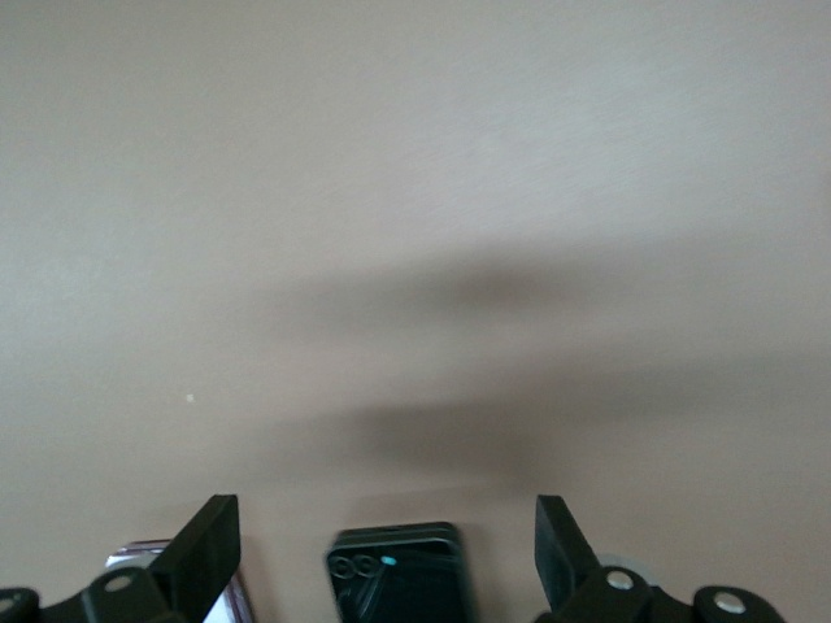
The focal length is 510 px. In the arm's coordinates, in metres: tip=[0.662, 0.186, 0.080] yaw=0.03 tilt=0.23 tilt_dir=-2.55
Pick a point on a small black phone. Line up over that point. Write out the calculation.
Small black phone: at (394, 574)
Going straight down, the gripper lands at: (432, 406)
Gap right in the image ~ -0.018 m
Gap up in the image ~ -0.087 m
Image right, in the arm's axes = (cos(yaw), sin(yaw)) = (cos(0.03), sin(0.03)) = (1.000, 0.030)
Image up, in the arm's axes = (-sin(yaw), cos(yaw)) = (-0.030, 1.000)
Move = gap right * image right + gap up * image up = -0.018 * (1.000, 0.030) + (-0.087) * (-0.030, 1.000) = (-0.015, -0.088) m
Target = tip + move = (0.662, 0.186) + (-0.015, -0.088) = (0.647, 0.098) m
Length of the move = sqrt((-0.015)**2 + (-0.088)**2) = 0.089 m
Lined up to begin with (within 0.02 m)? 0.089 >= 0.02, so no
